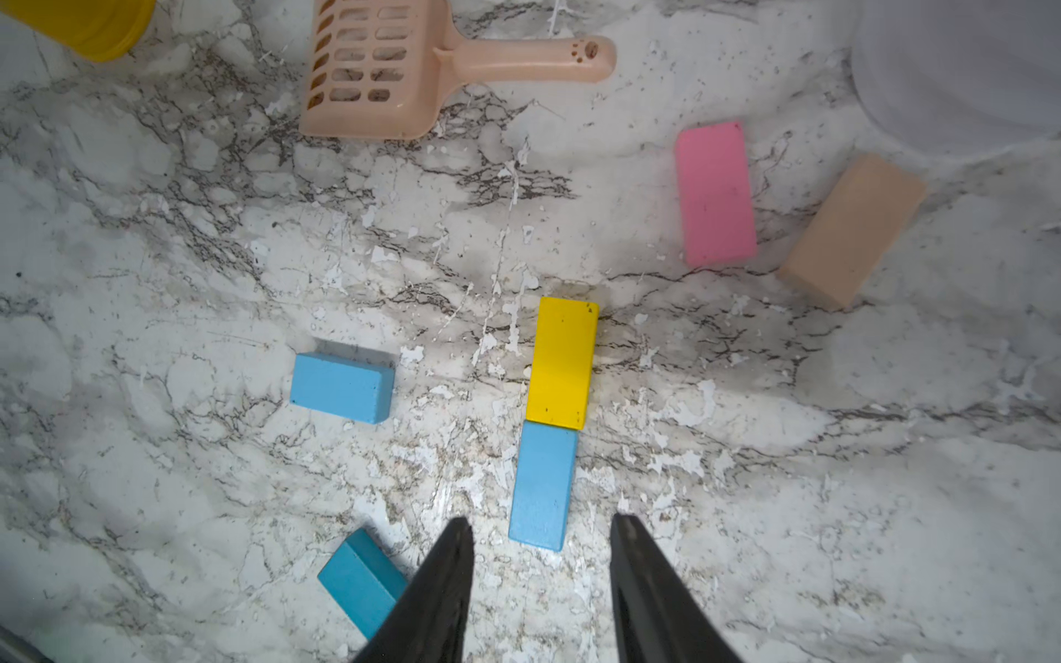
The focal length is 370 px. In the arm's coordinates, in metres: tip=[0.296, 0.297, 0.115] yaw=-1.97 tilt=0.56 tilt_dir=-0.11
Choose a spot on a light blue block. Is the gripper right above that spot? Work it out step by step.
Light blue block: at (344, 388)
Spot straight below the gripper: (568, 451)
Offset right in the image ≈ -0.130 m
Offset up in the image ≈ 0.027 m
Image right, in the arm's axes = (cos(yaw), sin(yaw)) = (cos(-1.97), sin(-1.97)) = (-0.389, -0.921)
Image up, in the arm's axes = (-sin(yaw), cos(yaw)) = (0.921, -0.389)
Move = offset right × image right + offset up × image up = -0.130 × (-0.389, -0.921) + 0.027 × (0.921, -0.389) = (0.075, 0.109) m
Goal = tip + move = (0.296, 0.297) + (0.075, 0.109) = (0.371, 0.406) m
Distance to move = √(0.075² + 0.109²) = 0.132 m
Lined up (within 0.02 m)? 0.132 ≥ 0.02, so no
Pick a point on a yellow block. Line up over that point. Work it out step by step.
Yellow block: at (565, 339)
Spot straight below the gripper: (568, 451)
Offset right in the image ≈ -0.002 m
Offset up in the image ≈ 0.053 m
Image right, in the arm's axes = (cos(yaw), sin(yaw)) = (cos(-1.97), sin(-1.97)) = (-0.389, -0.921)
Image up, in the arm's axes = (-sin(yaw), cos(yaw)) = (0.921, -0.389)
Move = offset right × image right + offset up × image up = -0.002 × (-0.389, -0.921) + 0.053 × (0.921, -0.389) = (0.050, -0.019) m
Goal = tip + move = (0.296, 0.297) + (0.050, -0.019) = (0.346, 0.278) m
Distance to move = √(0.050² + (-0.019)²) = 0.053 m
Already lined up (within 0.02 m)? 0.053 ≥ 0.02, so no
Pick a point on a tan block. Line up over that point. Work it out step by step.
Tan block: at (867, 210)
Spot straight below the gripper: (568, 451)
Offset right in the image ≈ 0.135 m
Offset up in the image ≈ 0.106 m
Image right, in the arm's axes = (cos(yaw), sin(yaw)) = (cos(-1.97), sin(-1.97)) = (-0.389, -0.921)
Image up, in the arm's axes = (-sin(yaw), cos(yaw)) = (0.921, -0.389)
Move = offset right × image right + offset up × image up = 0.135 × (-0.389, -0.921) + 0.106 × (0.921, -0.389) = (0.045, -0.166) m
Goal = tip + move = (0.296, 0.297) + (0.045, -0.166) = (0.341, 0.131) m
Distance to move = √(0.045² + (-0.166)²) = 0.172 m
Already lined up (within 0.02 m)? 0.172 ≥ 0.02, so no
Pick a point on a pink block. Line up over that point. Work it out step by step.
Pink block: at (709, 148)
Spot straight below the gripper: (568, 451)
Offset right in the image ≈ 0.068 m
Offset up in the image ≈ 0.137 m
Image right, in the arm's axes = (cos(yaw), sin(yaw)) = (cos(-1.97), sin(-1.97)) = (-0.389, -0.921)
Image up, in the arm's axes = (-sin(yaw), cos(yaw)) = (0.921, -0.389)
Move = offset right × image right + offset up × image up = 0.068 × (-0.389, -0.921) + 0.137 × (0.921, -0.389) = (0.100, -0.116) m
Goal = tip + move = (0.296, 0.297) + (0.100, -0.116) = (0.396, 0.181) m
Distance to move = √(0.100² + (-0.116)²) = 0.153 m
Already lined up (within 0.02 m)? 0.153 ≥ 0.02, so no
